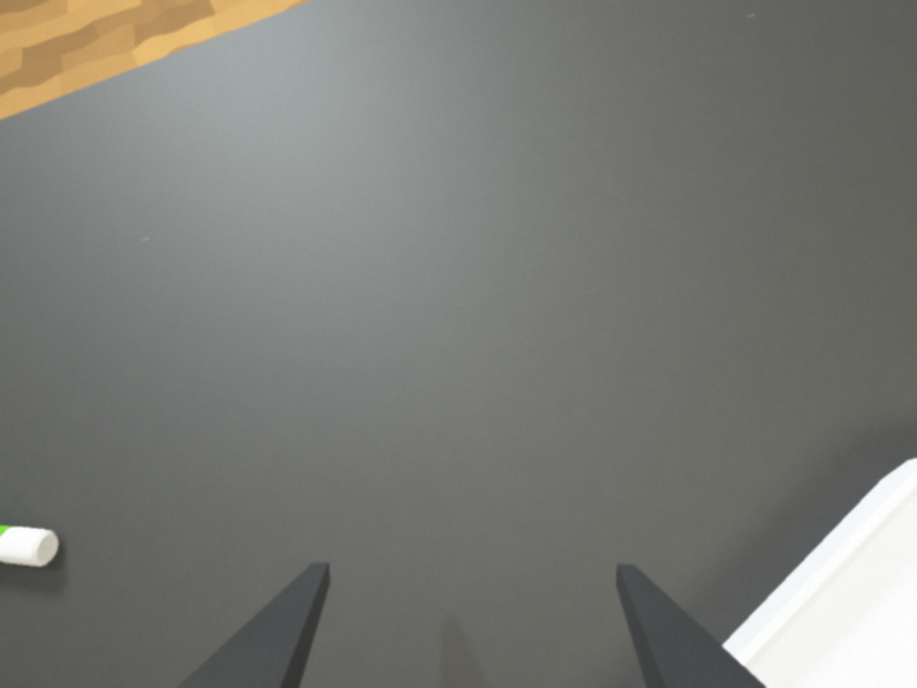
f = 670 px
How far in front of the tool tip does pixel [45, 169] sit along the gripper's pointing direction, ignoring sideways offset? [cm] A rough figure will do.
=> 13 cm in the pointing direction.
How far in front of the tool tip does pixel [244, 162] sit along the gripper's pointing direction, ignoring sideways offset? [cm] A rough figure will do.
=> 12 cm in the pointing direction.
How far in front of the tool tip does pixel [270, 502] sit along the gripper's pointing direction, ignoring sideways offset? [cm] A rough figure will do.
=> 6 cm in the pointing direction.
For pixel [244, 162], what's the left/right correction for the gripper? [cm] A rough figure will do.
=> 8 cm to the left.
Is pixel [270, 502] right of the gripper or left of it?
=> Left, as far as I can tell.
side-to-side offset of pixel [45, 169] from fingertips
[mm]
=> Roughly 158 mm to the left.
